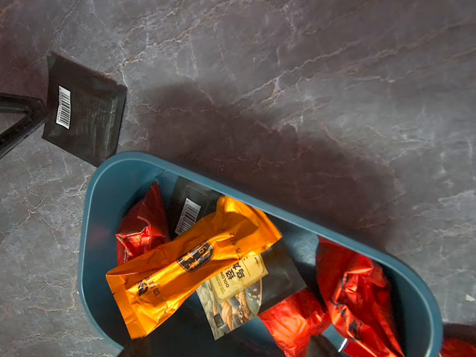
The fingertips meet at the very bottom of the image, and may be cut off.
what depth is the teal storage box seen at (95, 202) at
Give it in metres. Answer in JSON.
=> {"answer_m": 0.202}
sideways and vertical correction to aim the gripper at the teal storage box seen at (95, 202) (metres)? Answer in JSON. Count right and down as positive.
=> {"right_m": -0.102, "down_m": 0.000}
